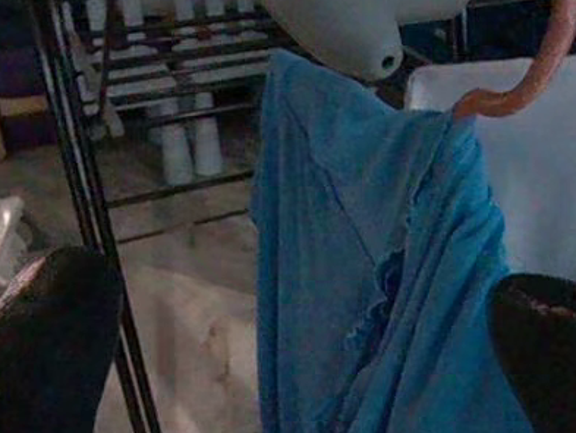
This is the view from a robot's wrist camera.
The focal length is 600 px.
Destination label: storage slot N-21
Q: Depth to the pink hook located at (566, 2), please. Report lengths in cm.
A: about 17.2 cm
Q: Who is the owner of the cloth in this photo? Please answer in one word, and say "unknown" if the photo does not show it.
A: Unknown
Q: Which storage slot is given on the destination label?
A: The destination label gives storage slot N-21.
Q: Quick one: depth of the spot at pixel (68, 82)? Report lengths in cm.
A: about 65.5 cm
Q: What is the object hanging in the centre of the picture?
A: It is a piece of blue fabric.
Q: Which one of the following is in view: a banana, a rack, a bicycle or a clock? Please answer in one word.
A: Rack
